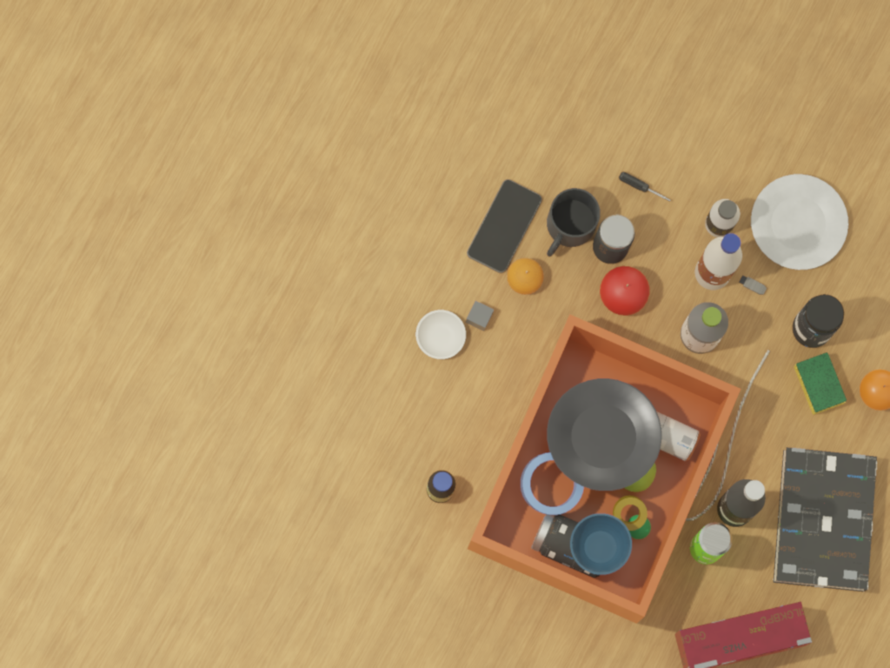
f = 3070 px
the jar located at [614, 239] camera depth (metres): 5.0
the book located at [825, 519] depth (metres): 5.0
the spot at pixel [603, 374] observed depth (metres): 5.0
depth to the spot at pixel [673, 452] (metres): 5.0
